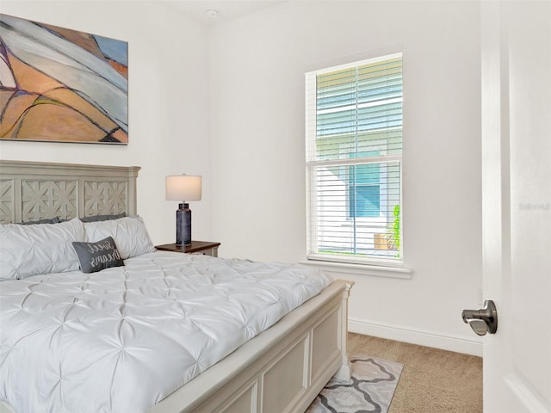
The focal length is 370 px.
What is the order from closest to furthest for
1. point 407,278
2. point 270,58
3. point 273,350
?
point 273,350, point 407,278, point 270,58

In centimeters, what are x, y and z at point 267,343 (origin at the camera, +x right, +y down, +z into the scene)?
(-3, 53, 143)

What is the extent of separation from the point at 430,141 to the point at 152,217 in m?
2.61

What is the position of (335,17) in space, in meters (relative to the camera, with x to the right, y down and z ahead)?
(0.54, -1.69, 3.34)

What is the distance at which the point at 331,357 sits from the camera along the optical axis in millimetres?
2246

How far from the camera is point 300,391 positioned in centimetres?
182

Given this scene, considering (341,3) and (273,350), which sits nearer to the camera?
(273,350)

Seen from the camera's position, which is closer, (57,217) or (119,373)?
(119,373)

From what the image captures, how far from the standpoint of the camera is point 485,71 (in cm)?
76

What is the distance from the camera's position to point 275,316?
1.61 m

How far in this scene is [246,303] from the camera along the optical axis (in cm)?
158

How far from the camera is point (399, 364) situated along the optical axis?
8.61 ft

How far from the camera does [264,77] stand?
3.79 meters

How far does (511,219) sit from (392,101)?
8.83 feet

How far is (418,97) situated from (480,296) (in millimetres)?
1551

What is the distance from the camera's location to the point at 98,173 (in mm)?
3123

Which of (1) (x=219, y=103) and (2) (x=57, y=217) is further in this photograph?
(1) (x=219, y=103)

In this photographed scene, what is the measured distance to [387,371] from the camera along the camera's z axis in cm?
251

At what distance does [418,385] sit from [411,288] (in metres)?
0.85

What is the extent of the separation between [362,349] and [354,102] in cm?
207

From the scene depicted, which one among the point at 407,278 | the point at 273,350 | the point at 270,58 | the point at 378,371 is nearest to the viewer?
the point at 273,350

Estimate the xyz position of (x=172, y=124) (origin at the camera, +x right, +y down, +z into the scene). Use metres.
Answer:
(-1.05, -0.84, 3.82)

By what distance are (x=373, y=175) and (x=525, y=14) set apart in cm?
269
